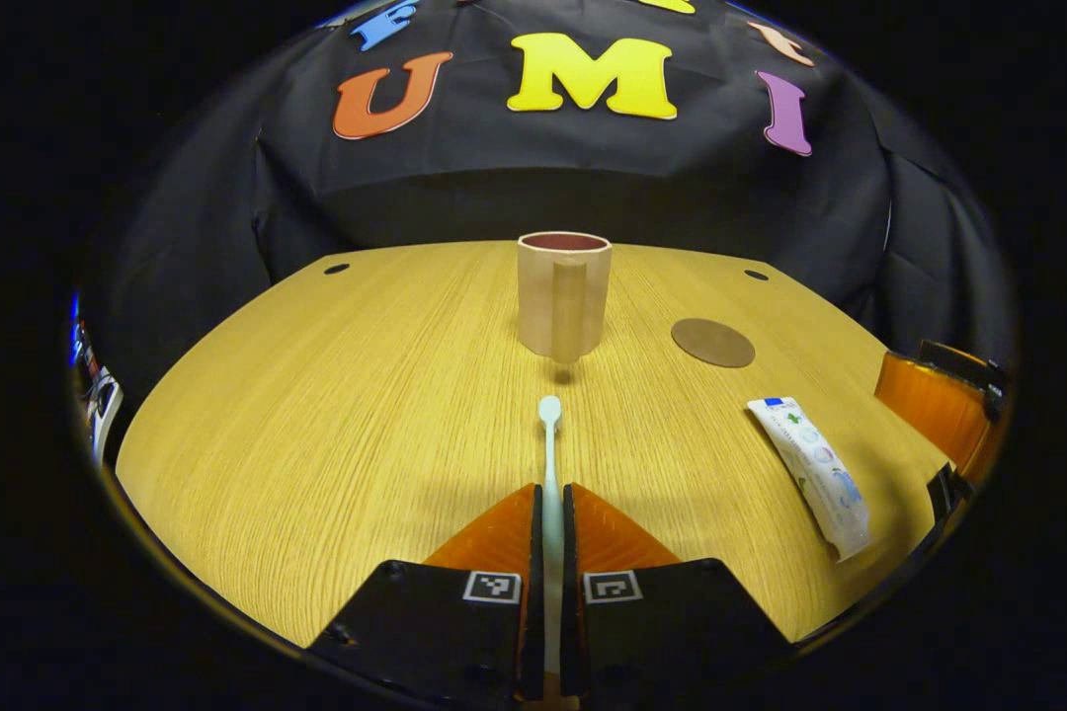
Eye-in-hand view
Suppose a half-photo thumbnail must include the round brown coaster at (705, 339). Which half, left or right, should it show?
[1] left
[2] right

2

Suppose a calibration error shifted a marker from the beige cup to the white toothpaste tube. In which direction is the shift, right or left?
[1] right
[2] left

1

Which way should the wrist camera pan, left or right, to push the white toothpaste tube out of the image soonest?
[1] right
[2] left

2

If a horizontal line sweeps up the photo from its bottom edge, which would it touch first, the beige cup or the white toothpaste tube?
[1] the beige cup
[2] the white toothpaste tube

2

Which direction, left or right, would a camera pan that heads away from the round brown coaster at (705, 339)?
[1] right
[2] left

2

